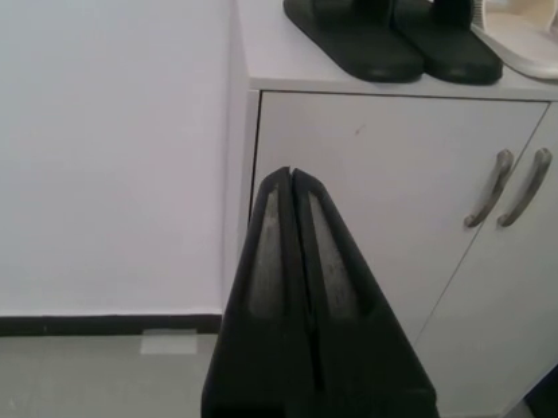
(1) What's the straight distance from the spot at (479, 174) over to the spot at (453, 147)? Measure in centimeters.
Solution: about 4.4 cm
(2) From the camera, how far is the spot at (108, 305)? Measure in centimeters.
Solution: about 76.9 cm
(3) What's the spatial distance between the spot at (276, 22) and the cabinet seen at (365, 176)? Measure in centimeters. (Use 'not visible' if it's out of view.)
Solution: about 15.0 cm
